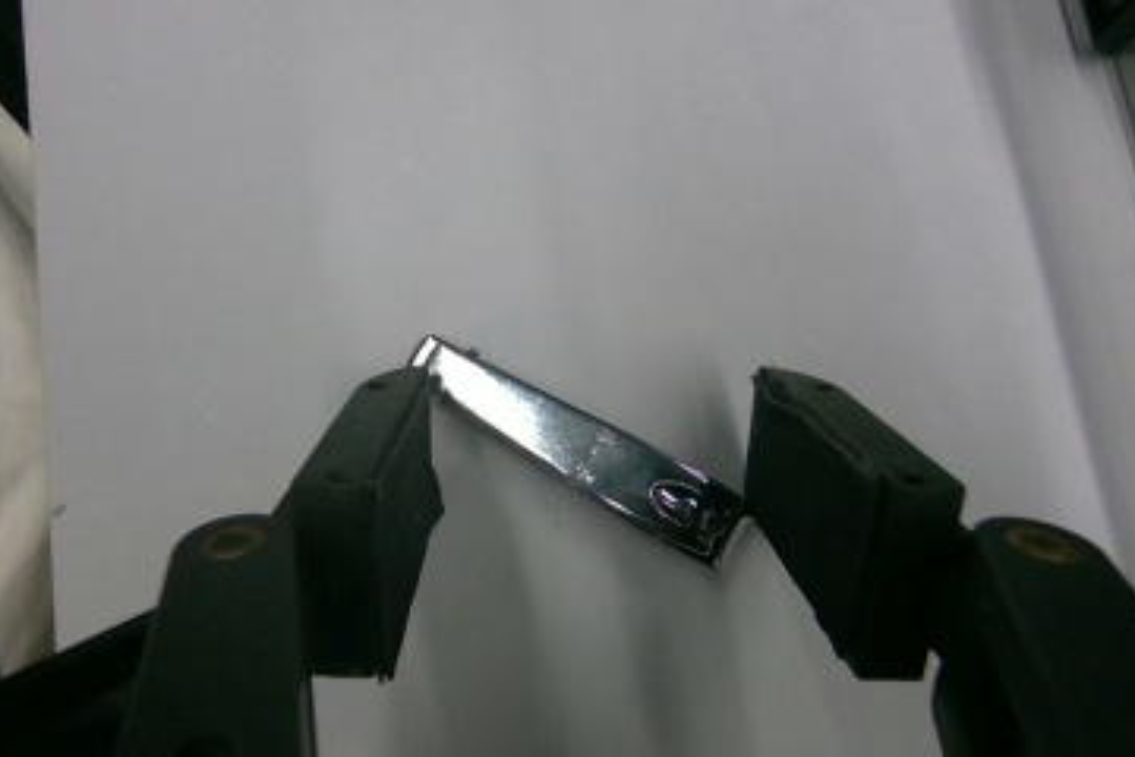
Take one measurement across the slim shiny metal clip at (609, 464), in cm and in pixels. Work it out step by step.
Real size ~ 5.6 cm
Edge pixels: (414, 353), (729, 533)
Size in pixels = sqrt((729 - 414)**2 + (533 - 353)**2) = 363 px
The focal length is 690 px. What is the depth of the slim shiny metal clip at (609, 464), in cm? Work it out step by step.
Distance = focal length * real size / size in pixels = 690 * 5.6 / 363 = 10.6 cm
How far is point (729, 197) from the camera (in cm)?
11.8
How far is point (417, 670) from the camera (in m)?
0.106
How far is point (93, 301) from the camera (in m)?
0.114
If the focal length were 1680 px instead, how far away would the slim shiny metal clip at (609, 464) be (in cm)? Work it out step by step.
Distance = focal length * real size / size in pixels = 1680 * 5.6 / 363 = 25.9 cm
